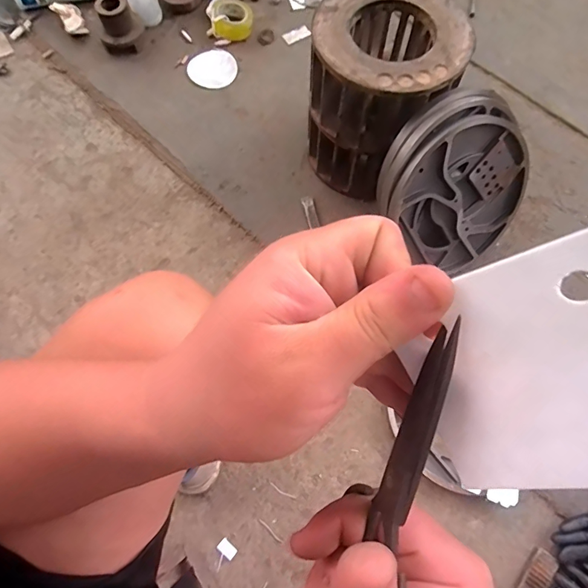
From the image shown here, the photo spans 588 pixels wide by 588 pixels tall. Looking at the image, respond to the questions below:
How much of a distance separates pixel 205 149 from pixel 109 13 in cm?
44.9

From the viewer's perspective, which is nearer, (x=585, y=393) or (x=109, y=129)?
(x=585, y=393)

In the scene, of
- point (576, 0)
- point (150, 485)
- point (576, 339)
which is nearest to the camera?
point (576, 339)

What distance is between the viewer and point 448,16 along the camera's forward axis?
0.80m

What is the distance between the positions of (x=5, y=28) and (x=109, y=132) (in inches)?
17.83

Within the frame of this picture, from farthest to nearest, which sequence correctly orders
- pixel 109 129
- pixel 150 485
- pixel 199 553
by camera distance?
pixel 109 129 → pixel 199 553 → pixel 150 485

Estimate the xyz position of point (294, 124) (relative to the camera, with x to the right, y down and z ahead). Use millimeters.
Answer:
(3, -446, 1115)

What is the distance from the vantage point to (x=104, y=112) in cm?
111.5

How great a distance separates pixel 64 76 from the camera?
115.4 cm

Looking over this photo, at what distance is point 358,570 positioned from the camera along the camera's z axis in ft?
0.47

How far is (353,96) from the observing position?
0.78m

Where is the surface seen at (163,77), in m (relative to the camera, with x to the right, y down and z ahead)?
(-0.356, -0.590, 1.167)

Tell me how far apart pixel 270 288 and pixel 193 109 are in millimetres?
1110

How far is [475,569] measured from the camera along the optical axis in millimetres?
189

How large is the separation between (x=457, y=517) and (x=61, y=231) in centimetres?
105.1

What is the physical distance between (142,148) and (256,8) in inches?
22.44

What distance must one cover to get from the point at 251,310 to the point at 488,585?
167 millimetres

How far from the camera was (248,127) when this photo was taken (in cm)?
111.2

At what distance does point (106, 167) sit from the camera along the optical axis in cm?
106.7

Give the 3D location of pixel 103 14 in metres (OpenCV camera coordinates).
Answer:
(-0.499, -0.732, 1.124)

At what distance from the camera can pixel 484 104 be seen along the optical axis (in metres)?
0.78

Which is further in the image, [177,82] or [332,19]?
[177,82]

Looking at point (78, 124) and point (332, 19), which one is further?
point (78, 124)
